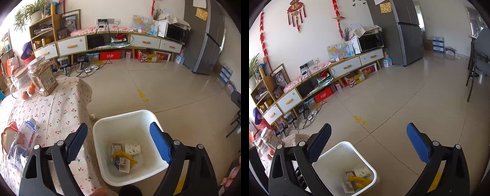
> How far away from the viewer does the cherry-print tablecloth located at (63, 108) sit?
0.267 metres
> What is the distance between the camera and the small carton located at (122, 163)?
0.320 metres
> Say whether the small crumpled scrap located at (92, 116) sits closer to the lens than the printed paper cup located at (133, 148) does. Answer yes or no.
no
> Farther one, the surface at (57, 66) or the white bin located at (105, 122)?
the surface at (57, 66)
